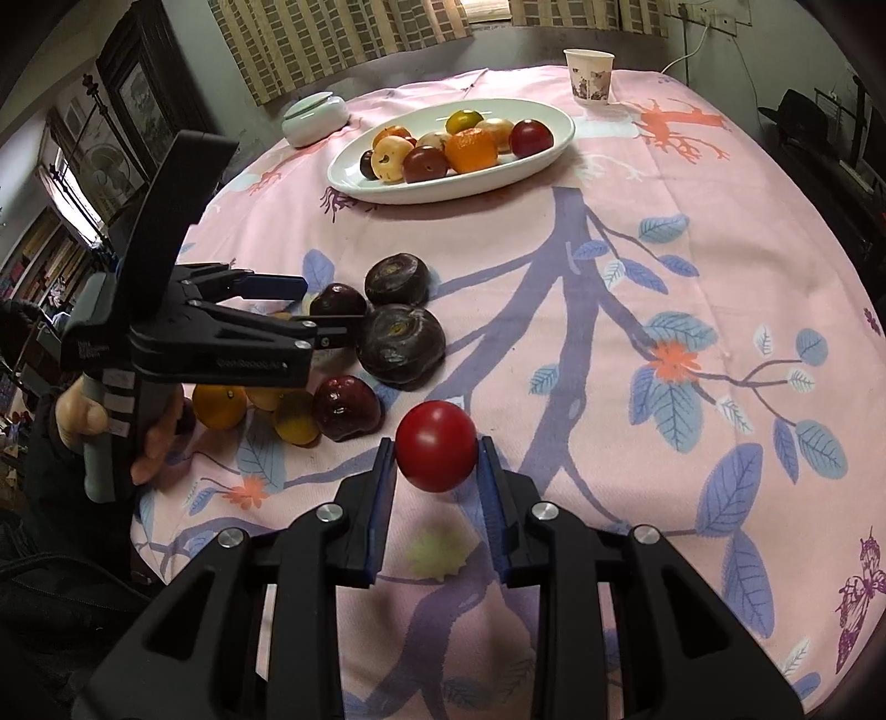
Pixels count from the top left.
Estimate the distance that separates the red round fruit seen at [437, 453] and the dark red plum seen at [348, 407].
~6.1 cm
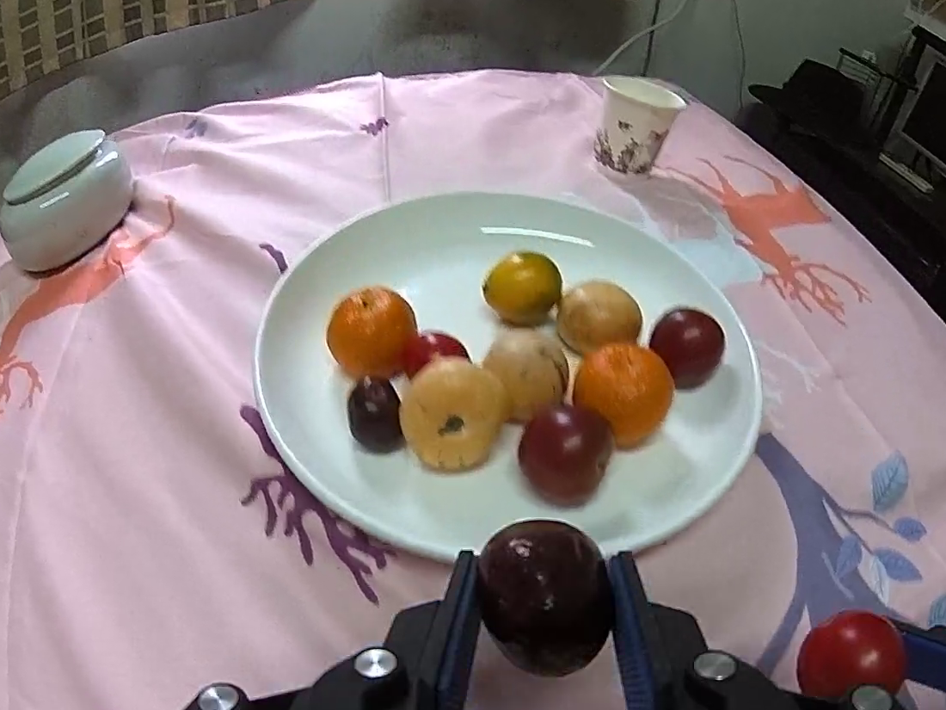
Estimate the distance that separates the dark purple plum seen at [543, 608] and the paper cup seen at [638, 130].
~40.4 cm
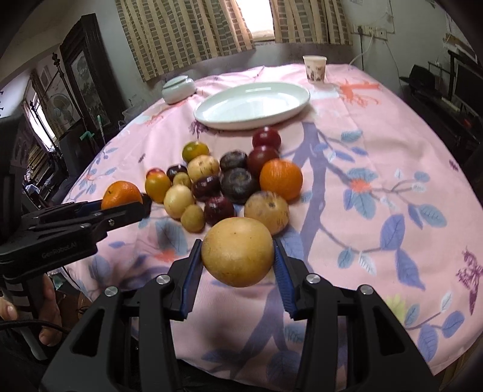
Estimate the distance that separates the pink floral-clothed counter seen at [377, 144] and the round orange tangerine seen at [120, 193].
~33.2 cm
